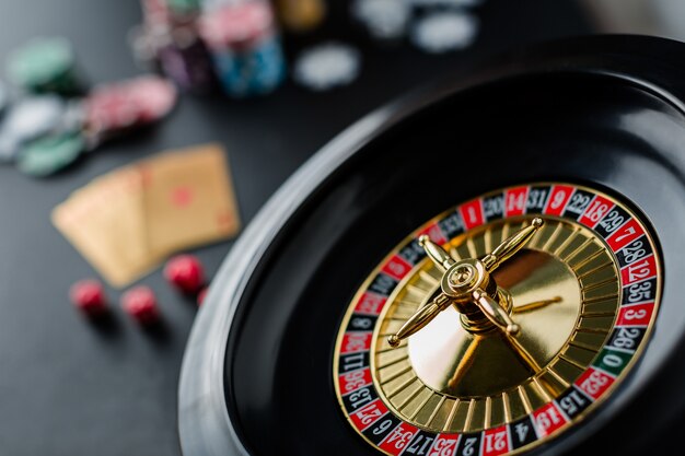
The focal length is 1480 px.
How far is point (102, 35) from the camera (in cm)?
95.1
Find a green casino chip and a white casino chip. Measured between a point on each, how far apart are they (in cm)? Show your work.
Green casino chip: pixel (44, 66), depth ≈ 90.8 cm
White casino chip: pixel (327, 66), depth ≈ 86.2 cm
Offset in the image plane ≈ 17.4 cm
Depth offset = 90.8 - 86.2 = 4.6 cm
Total distance = sqrt(offset in the image plane^2 + depth offset^2) = sqrt(17.4^2 + 4.6^2) = 18.0 cm
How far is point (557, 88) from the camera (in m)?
0.60
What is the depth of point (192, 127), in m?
0.86
